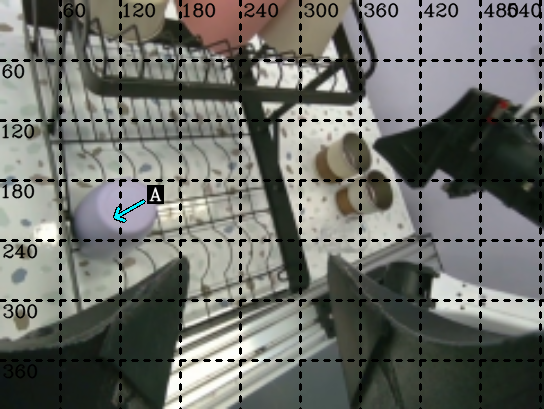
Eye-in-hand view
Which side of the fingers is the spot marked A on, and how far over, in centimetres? My estimate is 13.5 cm to the left.
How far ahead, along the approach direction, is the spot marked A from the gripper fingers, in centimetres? 10.8 cm more.
